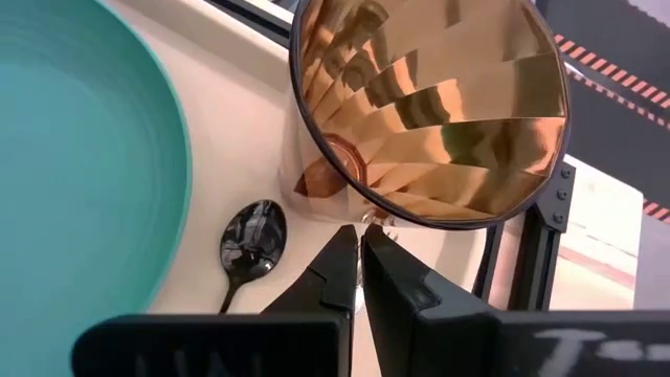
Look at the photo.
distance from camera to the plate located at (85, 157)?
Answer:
0.220 metres
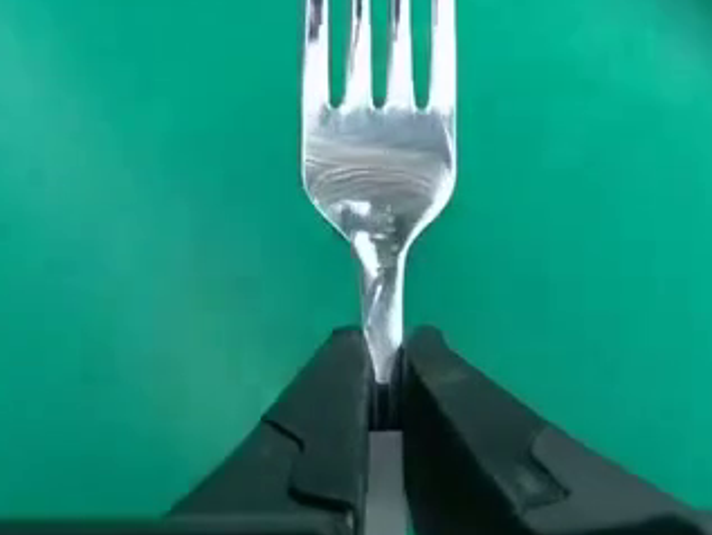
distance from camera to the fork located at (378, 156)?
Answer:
0.113 metres
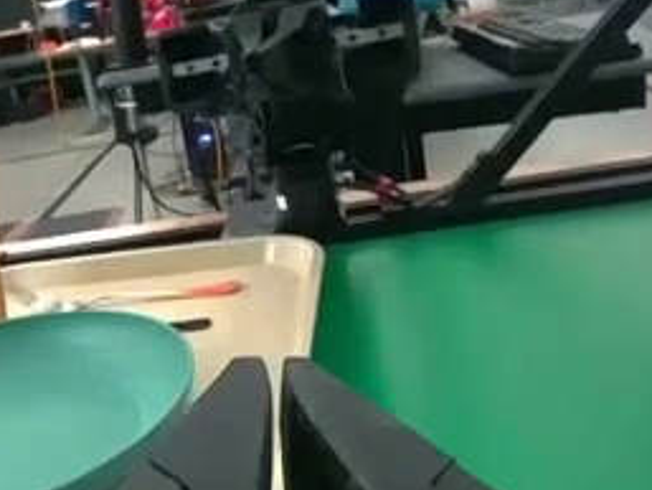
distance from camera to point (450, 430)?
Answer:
0.521 metres
